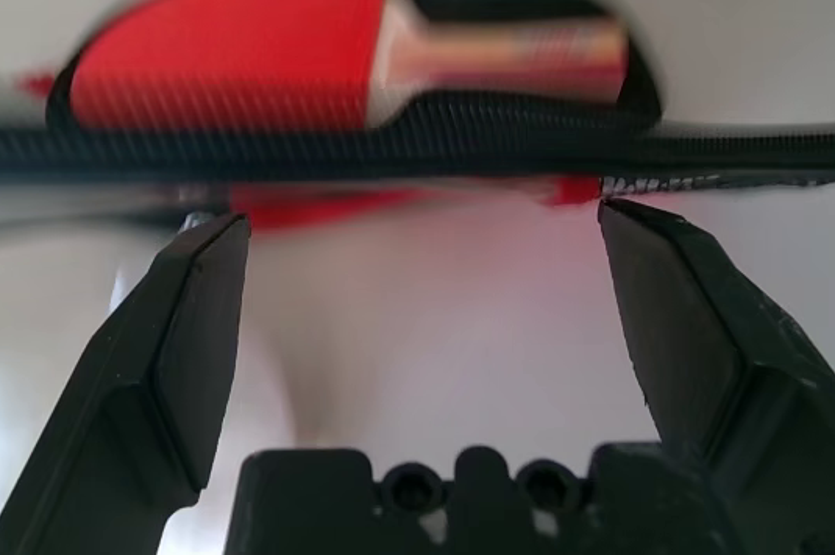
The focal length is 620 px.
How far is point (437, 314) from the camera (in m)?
0.218
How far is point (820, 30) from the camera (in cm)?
28.9
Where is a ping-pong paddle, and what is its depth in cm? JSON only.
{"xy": [308, 47], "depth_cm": 28.8}
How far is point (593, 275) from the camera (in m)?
0.223
